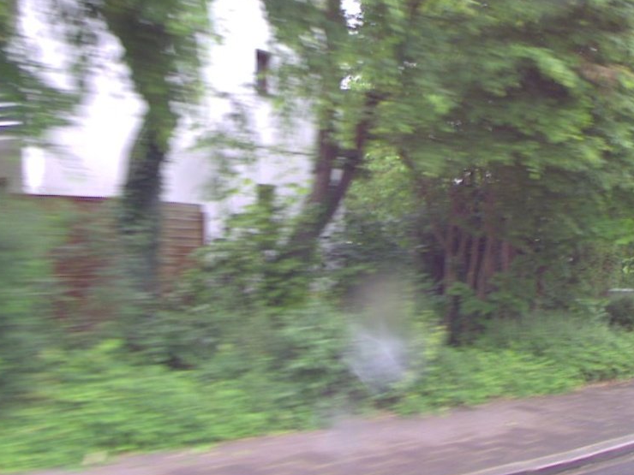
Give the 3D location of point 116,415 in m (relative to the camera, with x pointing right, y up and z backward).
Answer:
(-1.59, -1.36, -6.58)

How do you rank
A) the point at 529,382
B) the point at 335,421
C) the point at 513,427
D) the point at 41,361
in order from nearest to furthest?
the point at 41,361 < the point at 335,421 < the point at 513,427 < the point at 529,382

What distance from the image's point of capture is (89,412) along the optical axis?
659 centimetres

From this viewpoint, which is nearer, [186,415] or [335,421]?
[186,415]

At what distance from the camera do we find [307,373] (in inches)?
329

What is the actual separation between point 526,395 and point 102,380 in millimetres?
6021

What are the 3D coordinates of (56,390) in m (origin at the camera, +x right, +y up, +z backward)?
(-2.09, -1.18, -6.63)

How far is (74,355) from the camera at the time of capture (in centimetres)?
720

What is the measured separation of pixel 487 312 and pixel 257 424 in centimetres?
924

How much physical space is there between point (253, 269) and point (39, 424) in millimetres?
5509

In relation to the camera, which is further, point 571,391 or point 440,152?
point 571,391

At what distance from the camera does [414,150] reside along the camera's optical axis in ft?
30.3

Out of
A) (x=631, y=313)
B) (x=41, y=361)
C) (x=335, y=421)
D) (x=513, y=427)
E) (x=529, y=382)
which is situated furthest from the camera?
(x=631, y=313)

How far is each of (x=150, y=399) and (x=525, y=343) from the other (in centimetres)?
730

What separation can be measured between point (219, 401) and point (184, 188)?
8.72m

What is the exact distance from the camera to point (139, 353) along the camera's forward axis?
9.06m

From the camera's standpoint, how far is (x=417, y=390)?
9667 millimetres

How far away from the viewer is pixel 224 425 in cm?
749

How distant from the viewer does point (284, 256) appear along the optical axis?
11495 millimetres

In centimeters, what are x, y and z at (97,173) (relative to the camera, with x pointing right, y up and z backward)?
(-367, 103, -1407)

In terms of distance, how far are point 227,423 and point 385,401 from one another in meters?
2.40

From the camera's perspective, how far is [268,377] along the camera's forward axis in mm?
8272

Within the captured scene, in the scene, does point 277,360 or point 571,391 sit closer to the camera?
point 277,360
